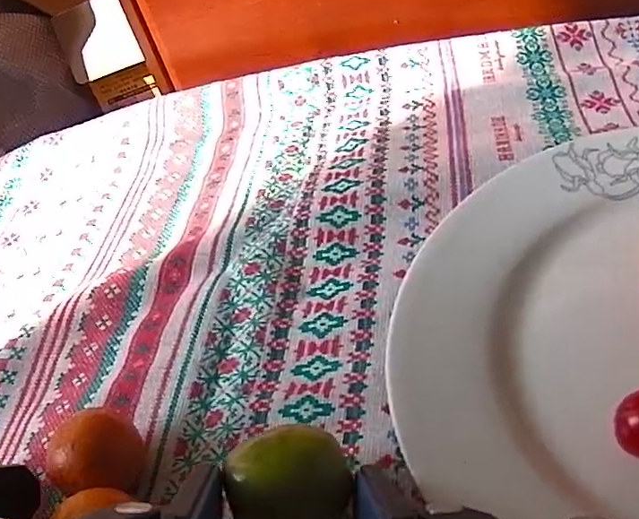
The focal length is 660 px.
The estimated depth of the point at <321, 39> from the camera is 367 millimeters.
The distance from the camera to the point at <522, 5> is 330 millimeters.
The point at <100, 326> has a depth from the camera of 260 millimeters.
